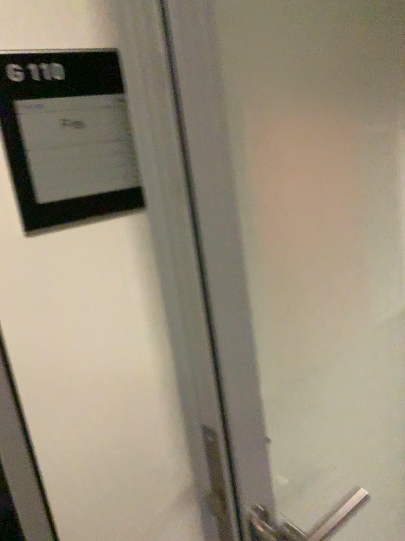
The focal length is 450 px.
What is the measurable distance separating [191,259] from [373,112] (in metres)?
0.60

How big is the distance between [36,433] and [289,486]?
1.96 feet

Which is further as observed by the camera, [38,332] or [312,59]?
[312,59]

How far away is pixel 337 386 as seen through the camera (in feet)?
3.30

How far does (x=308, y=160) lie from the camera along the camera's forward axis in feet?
2.80

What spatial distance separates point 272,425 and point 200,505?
0.24m

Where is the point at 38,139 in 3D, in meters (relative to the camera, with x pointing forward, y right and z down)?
(0.57, -0.20, -0.16)

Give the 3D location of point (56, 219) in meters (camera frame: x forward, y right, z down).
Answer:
(0.58, -0.18, -0.06)

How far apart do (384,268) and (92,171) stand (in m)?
0.71

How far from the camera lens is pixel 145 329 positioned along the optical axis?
0.69 metres

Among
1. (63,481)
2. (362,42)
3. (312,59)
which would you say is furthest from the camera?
(362,42)

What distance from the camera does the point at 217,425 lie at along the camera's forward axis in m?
0.62

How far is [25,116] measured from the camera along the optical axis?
559 millimetres

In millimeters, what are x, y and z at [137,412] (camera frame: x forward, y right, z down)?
(700, -99, 227)

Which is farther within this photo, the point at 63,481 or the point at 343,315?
the point at 343,315

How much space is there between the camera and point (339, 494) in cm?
103

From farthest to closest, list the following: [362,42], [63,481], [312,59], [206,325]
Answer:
[362,42]
[312,59]
[63,481]
[206,325]

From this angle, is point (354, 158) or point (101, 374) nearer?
point (101, 374)

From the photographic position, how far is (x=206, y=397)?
62 cm

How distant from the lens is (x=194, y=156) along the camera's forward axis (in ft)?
1.76

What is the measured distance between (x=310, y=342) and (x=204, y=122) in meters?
0.57

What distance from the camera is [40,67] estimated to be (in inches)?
22.0

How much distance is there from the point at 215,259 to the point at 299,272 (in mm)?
371
